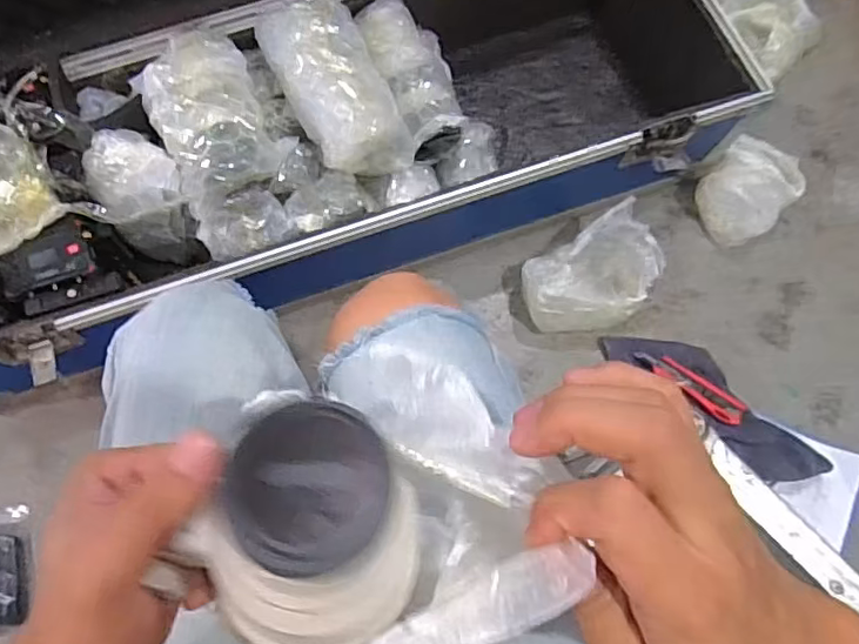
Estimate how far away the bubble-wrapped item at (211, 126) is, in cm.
83.2
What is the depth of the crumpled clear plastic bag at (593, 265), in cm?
93.8
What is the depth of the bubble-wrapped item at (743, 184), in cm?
99.5
